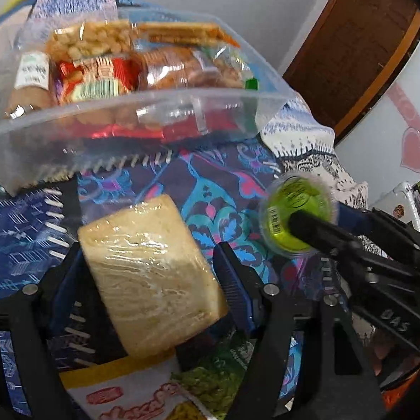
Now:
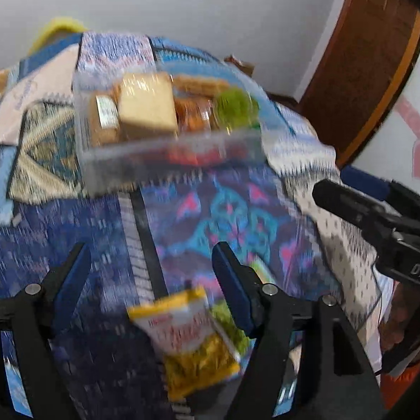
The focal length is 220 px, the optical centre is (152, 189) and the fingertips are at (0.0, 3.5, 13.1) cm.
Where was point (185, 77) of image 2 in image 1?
[152, 23]
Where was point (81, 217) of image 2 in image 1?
out of view
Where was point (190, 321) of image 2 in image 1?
[148, 399]
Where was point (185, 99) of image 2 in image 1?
[148, 49]
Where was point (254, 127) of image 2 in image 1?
[248, 85]
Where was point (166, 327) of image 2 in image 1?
[112, 408]
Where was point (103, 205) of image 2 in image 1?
[26, 208]
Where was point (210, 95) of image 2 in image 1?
[185, 42]
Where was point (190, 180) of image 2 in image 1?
[154, 165]
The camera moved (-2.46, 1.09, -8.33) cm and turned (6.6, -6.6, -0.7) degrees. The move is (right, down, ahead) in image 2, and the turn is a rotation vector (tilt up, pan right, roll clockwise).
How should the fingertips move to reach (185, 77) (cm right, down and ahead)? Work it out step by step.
Same point in image 1: (152, 23)
Lens distortion: too large to triangulate
Depth by eye ≈ 27.1 cm
Right of the camera ≈ 4.5 cm
Down from the camera ≈ -15.4 cm
From the fingertips = (right, down, depth) − fingertips = (4.5, -15.4, 27.1) − (0.0, 3.5, 13.1) = (4.5, -18.9, 14.0) cm
Would closing now pinch that exact spot? no
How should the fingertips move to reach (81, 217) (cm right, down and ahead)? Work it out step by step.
Same point in image 1: out of view, so can't triangulate
Depth by eye ≈ 22.2 cm
Right of the camera ≈ -7.5 cm
Down from the camera ≈ 3.0 cm
From the fingertips = (right, down, depth) − fingertips = (-7.5, 3.0, 22.2) − (0.0, 3.5, 13.1) = (-7.5, -0.5, 9.1) cm
Would closing now pinch that exact spot? no
